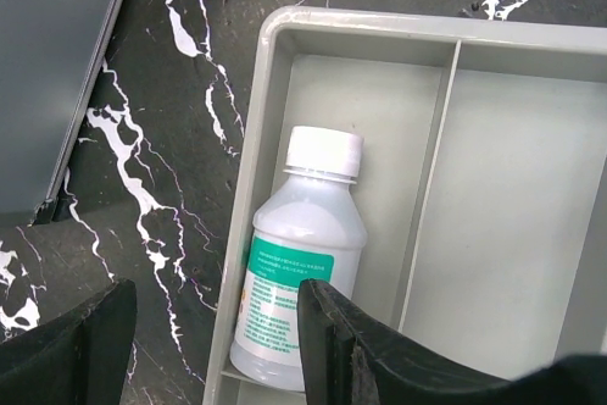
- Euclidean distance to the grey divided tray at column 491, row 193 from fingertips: 12.4 cm
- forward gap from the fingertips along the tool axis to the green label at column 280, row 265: 2.2 cm
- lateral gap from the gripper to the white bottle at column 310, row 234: 3.3 cm to the right
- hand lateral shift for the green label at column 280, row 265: 2.3 cm to the right
